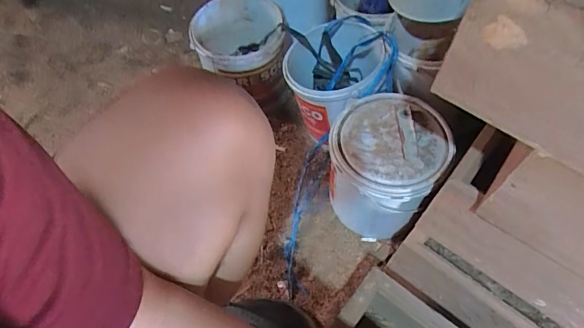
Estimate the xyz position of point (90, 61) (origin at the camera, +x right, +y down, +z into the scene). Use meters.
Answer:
(-0.451, -0.229, 0.922)

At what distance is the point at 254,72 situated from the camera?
733mm

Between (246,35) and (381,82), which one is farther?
(246,35)

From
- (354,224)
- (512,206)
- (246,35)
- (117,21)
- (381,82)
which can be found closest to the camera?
(512,206)

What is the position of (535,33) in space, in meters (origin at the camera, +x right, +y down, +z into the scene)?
(0.168, -0.090, 0.285)

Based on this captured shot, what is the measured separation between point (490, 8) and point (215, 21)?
622mm

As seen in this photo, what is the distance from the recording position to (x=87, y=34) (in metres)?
0.92

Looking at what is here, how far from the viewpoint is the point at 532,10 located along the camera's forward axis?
0.28 metres

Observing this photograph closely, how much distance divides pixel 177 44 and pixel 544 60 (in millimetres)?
850

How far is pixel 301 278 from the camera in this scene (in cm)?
69.3

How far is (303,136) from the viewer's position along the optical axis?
2.615ft

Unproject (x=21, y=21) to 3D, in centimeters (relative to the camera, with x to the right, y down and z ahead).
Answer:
(-62.4, -32.8, 95.2)

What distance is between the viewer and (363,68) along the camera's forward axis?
2.411 ft

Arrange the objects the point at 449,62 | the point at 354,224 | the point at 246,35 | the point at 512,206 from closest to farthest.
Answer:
the point at 449,62 → the point at 512,206 → the point at 354,224 → the point at 246,35

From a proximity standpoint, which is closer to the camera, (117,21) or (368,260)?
(368,260)

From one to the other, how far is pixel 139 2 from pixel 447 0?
0.73 metres

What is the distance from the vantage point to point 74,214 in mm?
238

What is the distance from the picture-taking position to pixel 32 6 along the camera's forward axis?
0.94 m

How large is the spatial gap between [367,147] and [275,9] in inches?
13.34

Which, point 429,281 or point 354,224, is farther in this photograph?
point 354,224

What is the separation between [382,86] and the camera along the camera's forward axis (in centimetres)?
64.7

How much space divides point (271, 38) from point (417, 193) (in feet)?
1.13

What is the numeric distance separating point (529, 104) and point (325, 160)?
456mm
